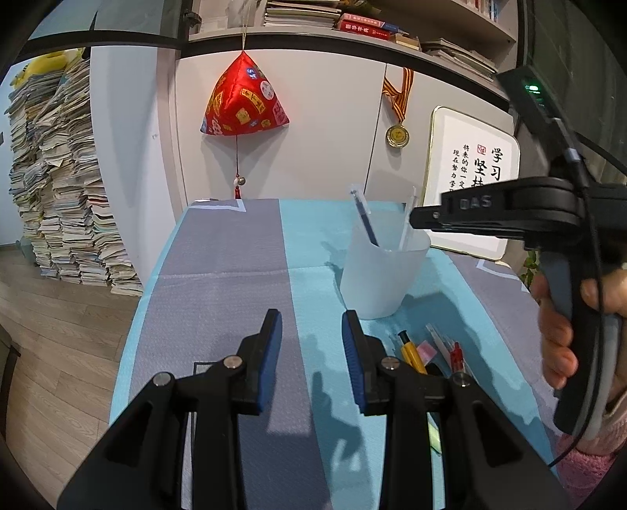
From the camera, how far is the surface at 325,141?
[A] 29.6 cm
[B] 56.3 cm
B

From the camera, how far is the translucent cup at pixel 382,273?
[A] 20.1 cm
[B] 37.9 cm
A

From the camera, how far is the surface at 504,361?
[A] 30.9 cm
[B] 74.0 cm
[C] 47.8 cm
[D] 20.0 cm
D

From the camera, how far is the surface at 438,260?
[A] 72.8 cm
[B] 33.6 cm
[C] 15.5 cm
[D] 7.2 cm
B

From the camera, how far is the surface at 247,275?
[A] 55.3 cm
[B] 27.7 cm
B

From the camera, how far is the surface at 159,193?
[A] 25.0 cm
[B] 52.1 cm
B

